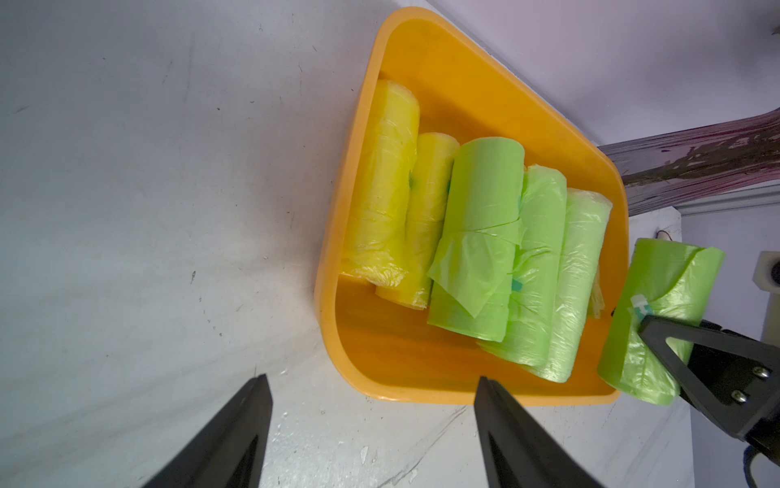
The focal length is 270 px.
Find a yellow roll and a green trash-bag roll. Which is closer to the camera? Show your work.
Yellow roll: pixel (437, 146), depth ≈ 21.8 cm
Green trash-bag roll: pixel (524, 348), depth ≈ 19.1 cm
Compare the depths: 19.1 < 21.8
Closer: green trash-bag roll
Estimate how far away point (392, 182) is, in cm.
18.7
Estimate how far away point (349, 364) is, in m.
0.142
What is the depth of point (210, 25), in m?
0.188
